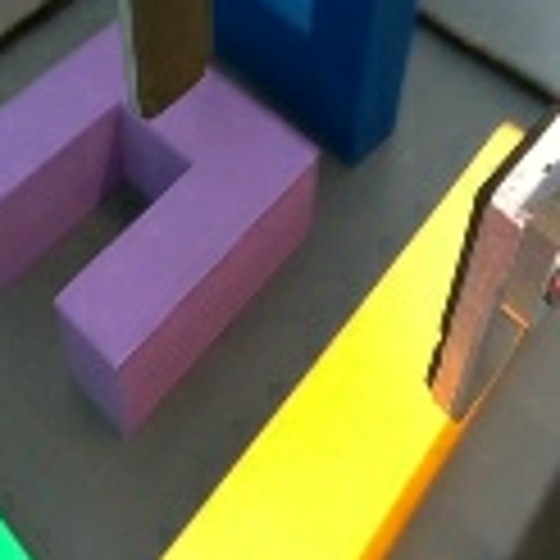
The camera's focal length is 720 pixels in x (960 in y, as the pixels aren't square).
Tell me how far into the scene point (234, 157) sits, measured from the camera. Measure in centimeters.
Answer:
~26.1cm
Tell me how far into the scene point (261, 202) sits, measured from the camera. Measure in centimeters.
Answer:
~25.1cm
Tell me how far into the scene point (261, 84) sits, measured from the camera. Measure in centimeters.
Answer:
~32.8cm
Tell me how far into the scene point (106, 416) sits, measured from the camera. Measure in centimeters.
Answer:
~23.6cm
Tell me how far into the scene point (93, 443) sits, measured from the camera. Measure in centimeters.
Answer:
~23.2cm
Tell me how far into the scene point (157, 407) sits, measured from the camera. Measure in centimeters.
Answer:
~24.1cm
